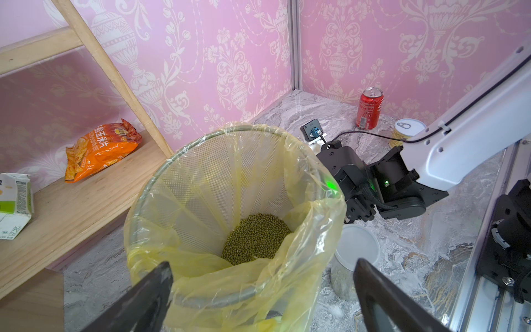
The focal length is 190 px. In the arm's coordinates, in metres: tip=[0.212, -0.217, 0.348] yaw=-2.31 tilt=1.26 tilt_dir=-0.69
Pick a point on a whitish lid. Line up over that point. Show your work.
Whitish lid: at (358, 244)
Where the gripper would land: (282, 308)
Error right in the picture ≈ 0.100 m
Error up in the picture ≈ 0.070 m
Picture right, in the arm's axes = (cos(yaw), sin(yaw)) = (cos(-2.31), sin(-2.31)) = (-0.674, -0.739)
Picture up, in the arm's axes = (-sin(yaw), cos(yaw)) = (0.739, -0.674)
Move = error right · picture right + error up · picture up = 0.100 · (-0.674, -0.739) + 0.070 · (0.739, -0.674) = (-0.016, -0.121) m
New position = tip + move = (0.212, -0.217) + (-0.016, -0.121) = (0.196, -0.338) m
Length of the move = √((-0.016)² + (-0.121)²) = 0.122 m
Already lined up (within 0.02 m)? 0.122 ≥ 0.02, so no
